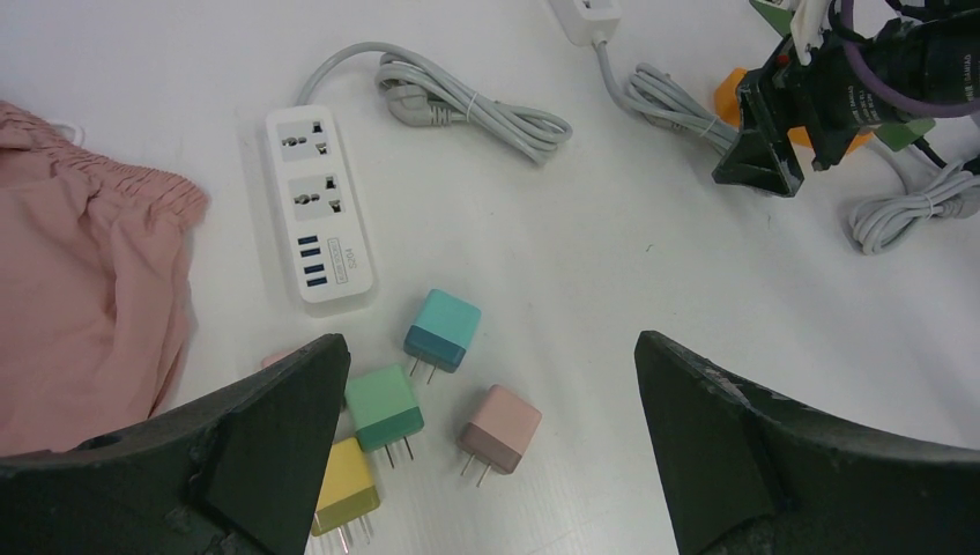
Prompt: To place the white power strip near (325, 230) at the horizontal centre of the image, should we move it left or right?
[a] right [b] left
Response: a

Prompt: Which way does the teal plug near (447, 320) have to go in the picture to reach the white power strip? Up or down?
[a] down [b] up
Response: b

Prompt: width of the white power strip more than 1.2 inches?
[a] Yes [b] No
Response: a

